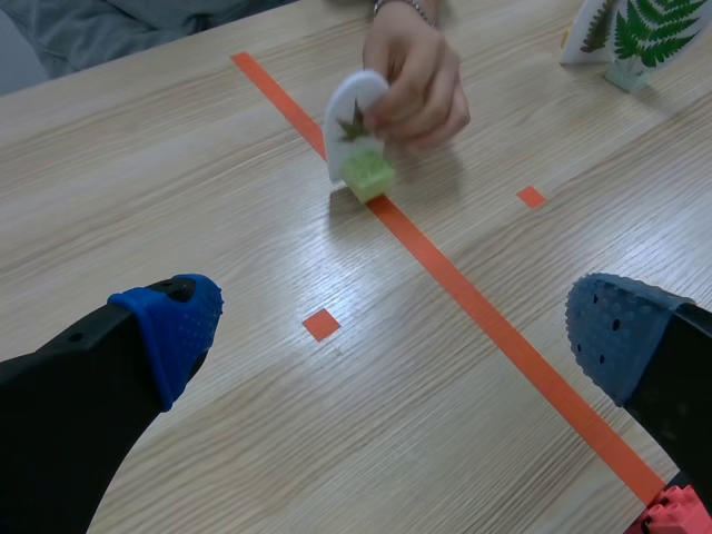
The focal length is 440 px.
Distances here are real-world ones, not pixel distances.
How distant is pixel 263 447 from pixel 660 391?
0.223 meters

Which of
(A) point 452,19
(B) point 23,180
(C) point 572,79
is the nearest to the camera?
(B) point 23,180

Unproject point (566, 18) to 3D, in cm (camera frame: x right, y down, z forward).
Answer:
(23.4, -29.1, 49.0)

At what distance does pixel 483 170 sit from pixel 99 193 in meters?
0.317

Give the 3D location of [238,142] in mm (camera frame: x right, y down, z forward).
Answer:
(-106, -116, 383)

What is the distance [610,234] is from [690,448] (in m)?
0.302

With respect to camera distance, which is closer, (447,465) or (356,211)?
(447,465)

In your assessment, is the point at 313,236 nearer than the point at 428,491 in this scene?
No

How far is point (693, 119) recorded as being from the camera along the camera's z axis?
0.408 m

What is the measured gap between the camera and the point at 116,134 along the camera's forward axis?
386mm

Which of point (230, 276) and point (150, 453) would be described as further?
point (230, 276)

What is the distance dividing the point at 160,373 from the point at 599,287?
96 mm

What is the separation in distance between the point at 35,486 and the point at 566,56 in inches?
20.74

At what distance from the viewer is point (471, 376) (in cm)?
28.0

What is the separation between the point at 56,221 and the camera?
1.104 ft

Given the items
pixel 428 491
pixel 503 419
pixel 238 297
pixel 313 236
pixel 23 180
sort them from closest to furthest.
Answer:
pixel 428 491 < pixel 503 419 < pixel 238 297 < pixel 313 236 < pixel 23 180

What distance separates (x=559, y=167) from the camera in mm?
374

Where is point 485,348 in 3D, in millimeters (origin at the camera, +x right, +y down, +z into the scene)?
(83, 49, 290)

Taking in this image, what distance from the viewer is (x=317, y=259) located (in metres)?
0.323

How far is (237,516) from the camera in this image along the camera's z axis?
238 millimetres

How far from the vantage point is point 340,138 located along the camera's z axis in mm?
325

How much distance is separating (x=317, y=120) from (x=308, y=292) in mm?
178

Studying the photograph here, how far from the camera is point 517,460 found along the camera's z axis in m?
0.255
